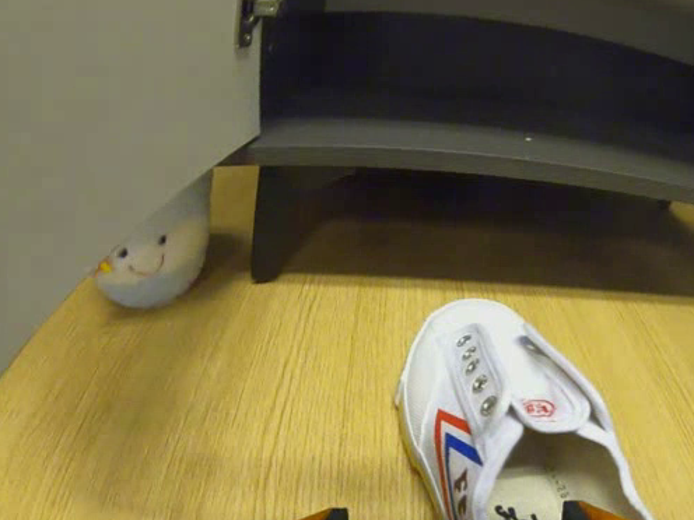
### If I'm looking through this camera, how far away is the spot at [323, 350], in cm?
29.9 centimeters

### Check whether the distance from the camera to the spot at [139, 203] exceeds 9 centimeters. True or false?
true

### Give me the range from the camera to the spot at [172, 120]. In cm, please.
19.1 centimeters

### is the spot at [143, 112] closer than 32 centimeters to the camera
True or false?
true

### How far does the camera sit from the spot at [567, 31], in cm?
42.5 centimeters

